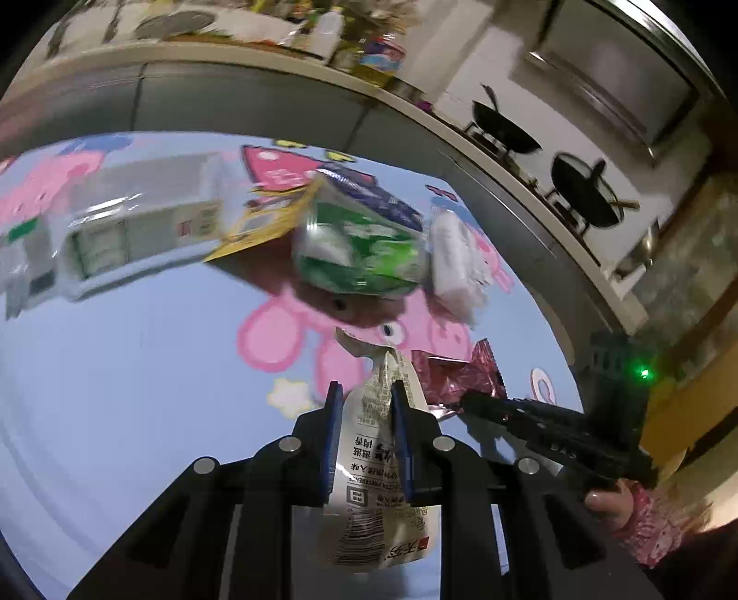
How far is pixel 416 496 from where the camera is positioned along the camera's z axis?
68 millimetres

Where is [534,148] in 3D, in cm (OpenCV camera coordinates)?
(61.6, -61.0, 75.3)

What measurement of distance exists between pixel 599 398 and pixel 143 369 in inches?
12.95

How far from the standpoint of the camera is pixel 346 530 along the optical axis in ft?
0.29

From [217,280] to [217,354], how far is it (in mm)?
57

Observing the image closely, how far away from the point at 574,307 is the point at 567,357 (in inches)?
9.98

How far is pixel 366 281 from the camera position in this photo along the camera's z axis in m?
0.19

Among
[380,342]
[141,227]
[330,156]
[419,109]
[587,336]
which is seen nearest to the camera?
[141,227]

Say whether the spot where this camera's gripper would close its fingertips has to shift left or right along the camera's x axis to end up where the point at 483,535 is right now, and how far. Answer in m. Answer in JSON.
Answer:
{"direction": "right", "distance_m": 0.026}

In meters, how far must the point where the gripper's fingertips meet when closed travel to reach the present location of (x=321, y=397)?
0.05

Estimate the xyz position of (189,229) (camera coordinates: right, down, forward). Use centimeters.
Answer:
(-11.6, -5.8, 15.6)

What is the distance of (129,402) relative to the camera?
0.361 ft

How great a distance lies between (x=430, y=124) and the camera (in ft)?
2.33

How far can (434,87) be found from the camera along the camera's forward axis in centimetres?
99.2

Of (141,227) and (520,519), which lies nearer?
(520,519)

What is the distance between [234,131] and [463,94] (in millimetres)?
1101

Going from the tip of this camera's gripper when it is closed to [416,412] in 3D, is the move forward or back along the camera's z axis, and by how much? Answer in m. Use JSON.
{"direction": "back", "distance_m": 0.033}

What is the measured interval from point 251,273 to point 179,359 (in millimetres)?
86

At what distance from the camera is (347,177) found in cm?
24.8

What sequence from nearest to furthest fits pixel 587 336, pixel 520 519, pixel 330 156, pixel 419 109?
pixel 520 519, pixel 330 156, pixel 587 336, pixel 419 109

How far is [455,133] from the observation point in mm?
683

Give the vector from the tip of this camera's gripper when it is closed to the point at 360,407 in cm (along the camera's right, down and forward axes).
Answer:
(-0.1, 0.7, -0.4)

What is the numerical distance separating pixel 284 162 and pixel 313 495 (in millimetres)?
367

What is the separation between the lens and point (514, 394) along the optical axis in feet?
0.91

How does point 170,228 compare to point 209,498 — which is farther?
point 170,228

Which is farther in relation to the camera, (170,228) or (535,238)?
(535,238)

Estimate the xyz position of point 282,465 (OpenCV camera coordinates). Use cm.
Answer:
(-2.3, 4.2, 7.0)
